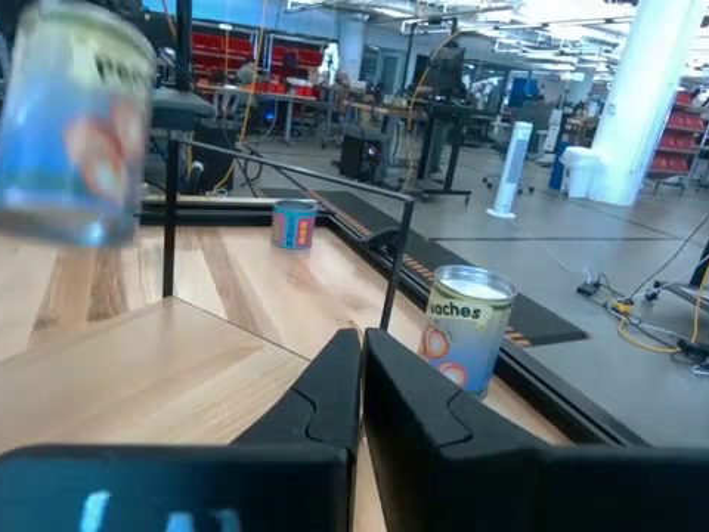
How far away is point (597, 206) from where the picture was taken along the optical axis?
17.509 ft

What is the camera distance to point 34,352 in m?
0.30

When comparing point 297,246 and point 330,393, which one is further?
point 297,246

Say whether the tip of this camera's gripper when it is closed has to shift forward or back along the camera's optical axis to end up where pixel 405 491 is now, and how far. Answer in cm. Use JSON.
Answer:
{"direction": "back", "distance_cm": 3.6}

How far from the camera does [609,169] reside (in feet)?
15.97

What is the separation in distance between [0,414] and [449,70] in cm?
488.6

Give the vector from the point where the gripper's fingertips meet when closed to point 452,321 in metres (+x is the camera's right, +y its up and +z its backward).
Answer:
(0.078, -0.026, -0.292)

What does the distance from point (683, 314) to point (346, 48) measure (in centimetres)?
382.4

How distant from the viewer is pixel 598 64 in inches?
210.76

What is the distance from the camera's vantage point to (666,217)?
16.650 feet

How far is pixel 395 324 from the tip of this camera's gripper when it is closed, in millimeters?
413

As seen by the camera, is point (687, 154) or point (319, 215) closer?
point (319, 215)

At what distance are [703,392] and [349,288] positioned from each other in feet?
8.97

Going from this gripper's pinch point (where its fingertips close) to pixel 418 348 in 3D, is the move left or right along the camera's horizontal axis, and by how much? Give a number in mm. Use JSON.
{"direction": "right", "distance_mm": 55}

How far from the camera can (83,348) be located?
309 mm

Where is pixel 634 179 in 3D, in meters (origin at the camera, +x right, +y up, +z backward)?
(2.663, 0.828, -4.822)

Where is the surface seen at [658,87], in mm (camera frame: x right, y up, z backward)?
(2703, 1597, -4527)

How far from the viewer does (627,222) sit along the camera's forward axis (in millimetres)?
4974

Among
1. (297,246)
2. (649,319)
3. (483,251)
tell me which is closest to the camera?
(297,246)

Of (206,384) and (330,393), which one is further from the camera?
(206,384)

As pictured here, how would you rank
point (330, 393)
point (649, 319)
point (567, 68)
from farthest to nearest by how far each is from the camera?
point (567, 68)
point (649, 319)
point (330, 393)

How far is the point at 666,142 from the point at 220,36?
4.53 m

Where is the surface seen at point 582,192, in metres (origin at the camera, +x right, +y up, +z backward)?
(2.259, 0.730, -4.994)

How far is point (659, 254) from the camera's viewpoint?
4411 mm

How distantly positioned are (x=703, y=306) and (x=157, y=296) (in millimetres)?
3629

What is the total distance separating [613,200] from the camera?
195.02 inches

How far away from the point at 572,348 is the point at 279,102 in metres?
3.50
